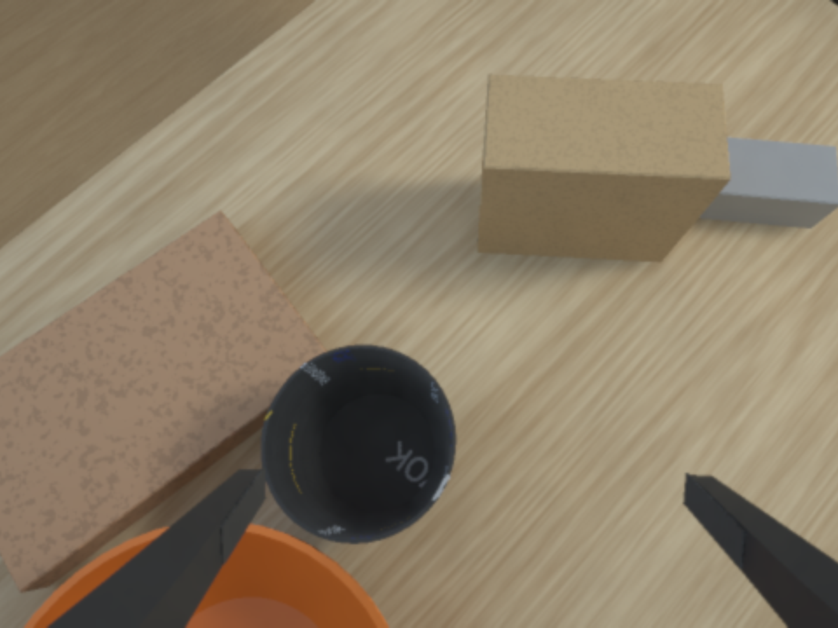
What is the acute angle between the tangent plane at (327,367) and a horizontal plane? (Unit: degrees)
87°
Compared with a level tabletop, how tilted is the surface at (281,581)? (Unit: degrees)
46°
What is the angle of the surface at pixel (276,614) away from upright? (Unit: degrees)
90°
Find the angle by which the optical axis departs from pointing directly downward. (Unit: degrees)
18°
